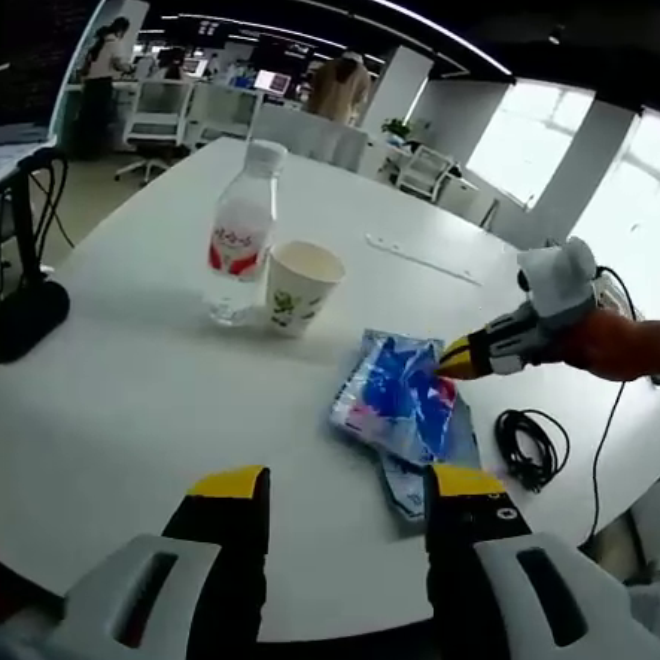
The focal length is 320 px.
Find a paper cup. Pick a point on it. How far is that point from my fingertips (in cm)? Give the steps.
Where the fingertips would meet: pixel (341, 453), depth: about 12.4 cm
Paper cup: pixel (319, 265), depth: about 30.9 cm
Forward = object depth - fingertip depth = 30.9 - 12.4 = 18.5 cm
Right of the fingertips: about -2.6 cm
Down from the fingertips: about -11.6 cm
Straight-line distance = sqrt(forward^2 + right^2 + down^2) = sqrt(18.5^2 + (-2.6)^2 + (-11.6)^2) = 22.0 cm
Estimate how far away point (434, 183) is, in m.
3.225
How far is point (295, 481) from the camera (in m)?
0.214
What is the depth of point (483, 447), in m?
0.309
